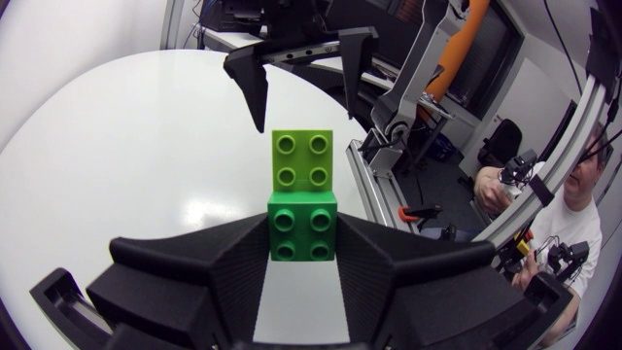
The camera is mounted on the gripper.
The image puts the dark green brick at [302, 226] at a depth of 3.7 in.
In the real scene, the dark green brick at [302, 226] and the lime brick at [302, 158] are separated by 1.3 in, point to point.
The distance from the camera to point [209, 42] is 43.6 in.
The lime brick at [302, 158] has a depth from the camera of 4.3 in.
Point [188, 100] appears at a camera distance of 18.6 in.
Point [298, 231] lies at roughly 3.7 in from the camera.
